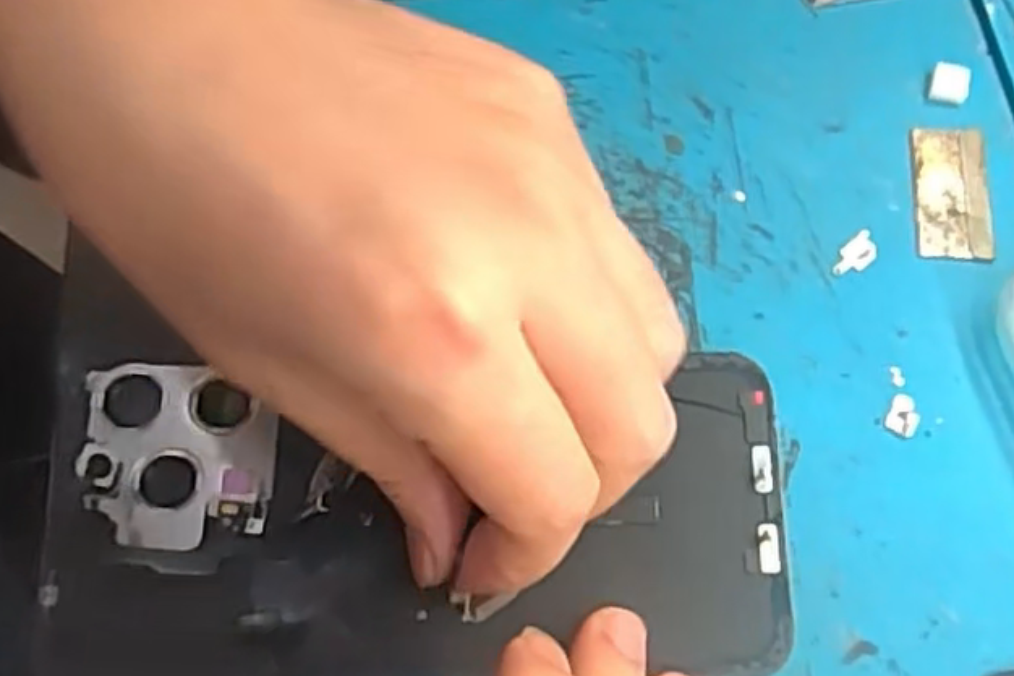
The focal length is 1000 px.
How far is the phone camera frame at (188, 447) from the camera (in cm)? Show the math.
Endpoints: (75, 460), (276, 459)
Real span ≈ 4.4 cm
Apparent span = √((276 − 75)² + (460 − 459)²) = 201 px
Depth = focal length × real span ÷ apparent span = 1000 × 4.4 ÷ 201 = 21.9 cm
